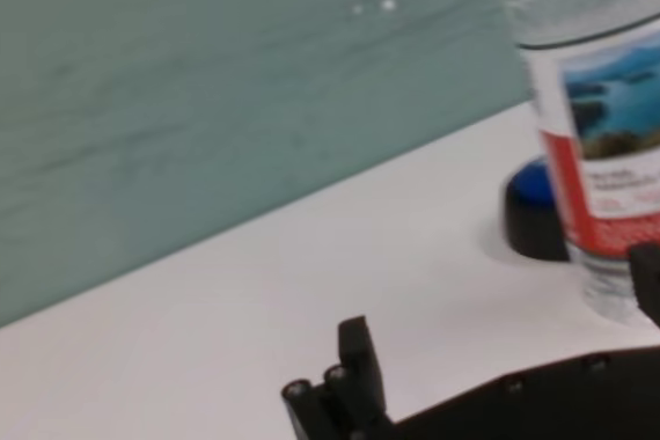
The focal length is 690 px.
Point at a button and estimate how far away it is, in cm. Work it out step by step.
Position in the image: (534, 210)
Edge pixels: (519, 170), (539, 259)
Span in the image = sqrt((539 - 519)**2 + (259 - 170)**2) = 91 px
True span ~ 5.1 cm
Depth = focal length * true span / span in the image = 690 * 5.1 / 91 = 38.7 cm
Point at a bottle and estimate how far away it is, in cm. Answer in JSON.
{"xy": [618, 115], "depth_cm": 25.2}
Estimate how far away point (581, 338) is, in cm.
29.5
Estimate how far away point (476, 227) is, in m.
0.424
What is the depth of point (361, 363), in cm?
17.3
